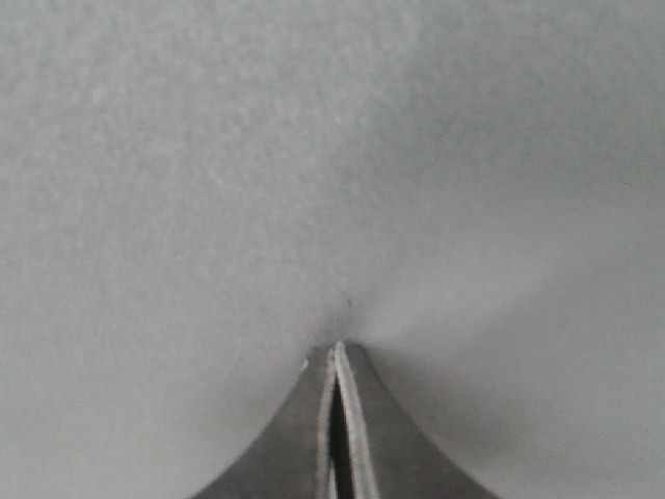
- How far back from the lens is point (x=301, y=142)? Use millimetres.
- 87 mm.
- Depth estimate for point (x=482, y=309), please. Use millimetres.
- 115 mm.
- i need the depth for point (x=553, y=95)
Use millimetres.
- 83 mm.
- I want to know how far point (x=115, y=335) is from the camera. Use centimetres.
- 11.3 cm.
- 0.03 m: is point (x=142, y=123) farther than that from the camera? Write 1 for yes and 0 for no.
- 1
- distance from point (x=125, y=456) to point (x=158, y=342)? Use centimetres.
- 4.7 cm.
